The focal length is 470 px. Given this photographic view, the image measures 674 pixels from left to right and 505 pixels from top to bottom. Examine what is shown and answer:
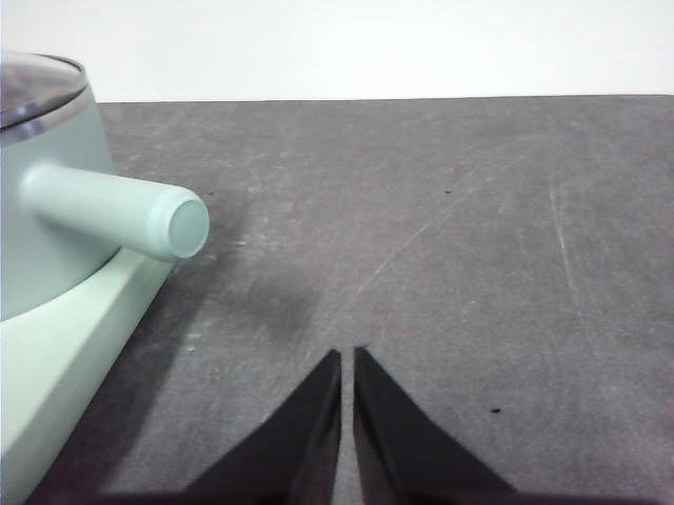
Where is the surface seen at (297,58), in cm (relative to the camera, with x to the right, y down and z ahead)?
(-6.7, -26.9, 66.3)

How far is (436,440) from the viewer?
0.079 metres

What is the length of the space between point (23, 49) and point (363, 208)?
0.589 meters

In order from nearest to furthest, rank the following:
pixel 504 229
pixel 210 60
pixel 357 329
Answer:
pixel 357 329
pixel 504 229
pixel 210 60

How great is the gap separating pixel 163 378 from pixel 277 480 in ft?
0.731

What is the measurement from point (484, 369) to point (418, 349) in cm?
3.9

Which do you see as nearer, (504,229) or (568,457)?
(568,457)

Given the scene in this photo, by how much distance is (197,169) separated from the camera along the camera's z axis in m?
0.499

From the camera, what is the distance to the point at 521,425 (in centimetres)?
23.9

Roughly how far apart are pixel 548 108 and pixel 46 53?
69.8cm

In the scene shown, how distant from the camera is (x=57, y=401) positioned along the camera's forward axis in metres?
0.198

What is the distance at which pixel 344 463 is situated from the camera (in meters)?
0.224

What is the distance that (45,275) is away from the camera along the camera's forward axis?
233 mm

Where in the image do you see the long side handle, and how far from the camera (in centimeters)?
(111,210), 19.3 centimeters

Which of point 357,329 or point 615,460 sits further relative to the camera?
point 357,329

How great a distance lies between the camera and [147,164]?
512 millimetres

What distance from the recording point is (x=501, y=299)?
317 millimetres

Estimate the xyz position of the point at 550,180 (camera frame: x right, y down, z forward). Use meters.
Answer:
(0.196, -0.068, 0.458)
